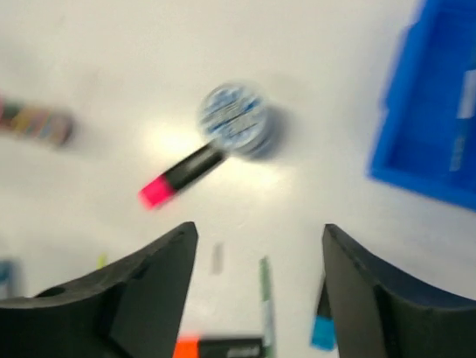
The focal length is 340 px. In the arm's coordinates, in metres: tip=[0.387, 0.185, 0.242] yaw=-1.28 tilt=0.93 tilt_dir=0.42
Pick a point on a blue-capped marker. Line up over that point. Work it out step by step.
Blue-capped marker: pixel (322, 340)
Going straight down, the gripper lands at: (302, 214)
Error right in the picture: about 0.022 m
Error up in the picture: about -0.128 m
Picture right, in the arm's axes = (cos(yaw), sin(yaw)) = (cos(-1.28), sin(-1.28)) = (0.287, -0.958)
Picture up, in the arm's axes = (-sin(yaw), cos(yaw)) = (0.958, 0.287)
Move = error right * picture right + error up * picture up = 0.022 * (0.287, -0.958) + (-0.128) * (0.958, 0.287) = (-0.116, -0.058) m
Target = tip + move = (0.387, 0.185) + (-0.116, -0.058) = (0.271, 0.127) m
Distance to move = sqrt((-0.116)^2 + (-0.058)^2) = 0.130 m
Lined up to begin with (within 0.02 m)? 0.130 >= 0.02, so no
